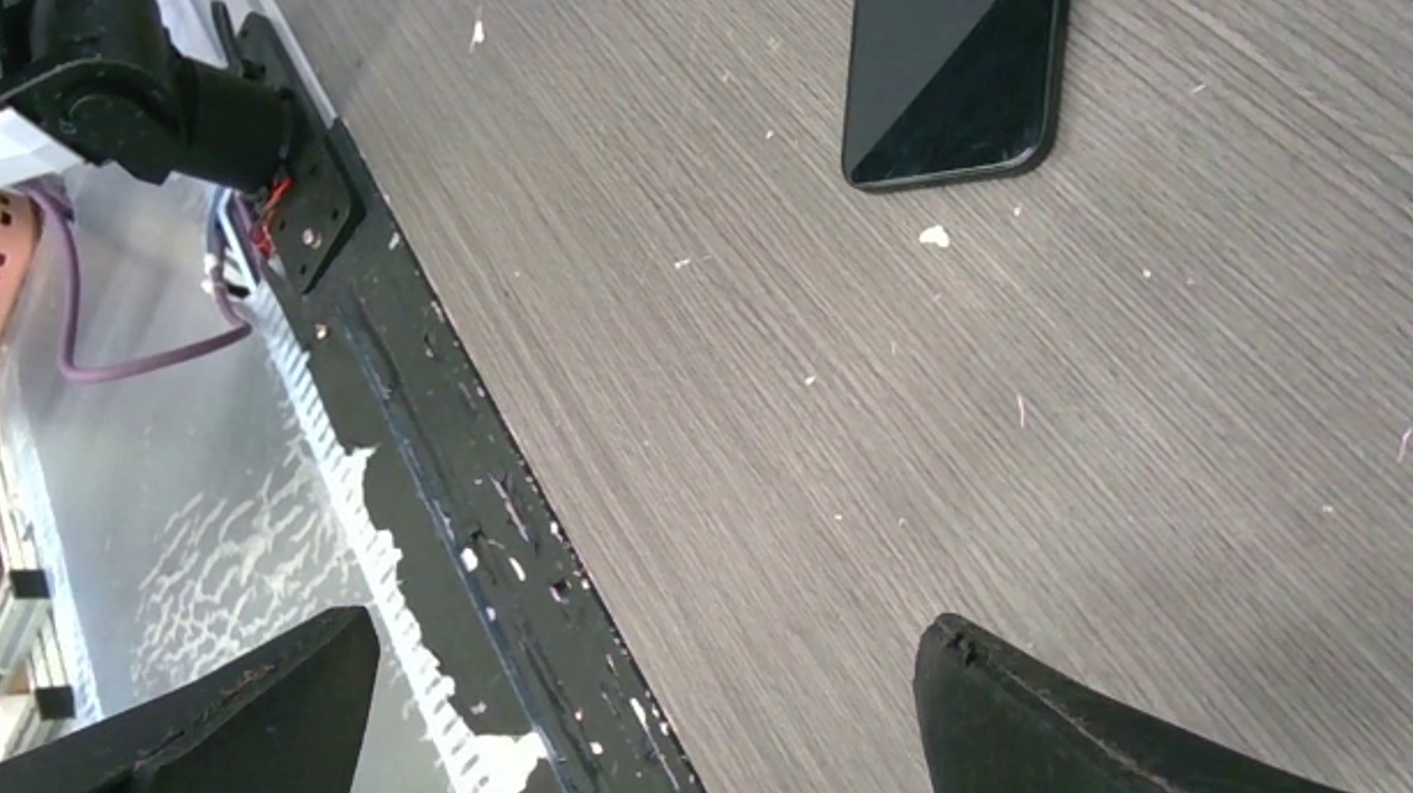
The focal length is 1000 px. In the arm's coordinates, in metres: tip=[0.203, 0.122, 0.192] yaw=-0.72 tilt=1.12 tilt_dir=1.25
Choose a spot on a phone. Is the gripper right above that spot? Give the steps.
Phone: pixel (957, 8)
Where the gripper would land: (1042, 626)
Offset right in the picture ≈ -0.013 m
Offset up in the picture ≈ 0.194 m
Picture right, in the arm's axes = (cos(yaw), sin(yaw)) = (cos(-0.72), sin(-0.72)) = (0.752, -0.659)
Picture up, in the arm's axes = (-sin(yaw), cos(yaw)) = (0.659, 0.752)
Move = offset right * picture right + offset up * picture up = -0.013 * (0.752, -0.659) + 0.194 * (0.659, 0.752) = (0.118, 0.154) m
Goal = tip + move = (0.203, 0.122) + (0.118, 0.154) = (0.321, 0.276) m
Distance to move = sqrt(0.118^2 + 0.154^2) = 0.194 m
Lined up (within 0.02 m)? 0.194 >= 0.02, so no
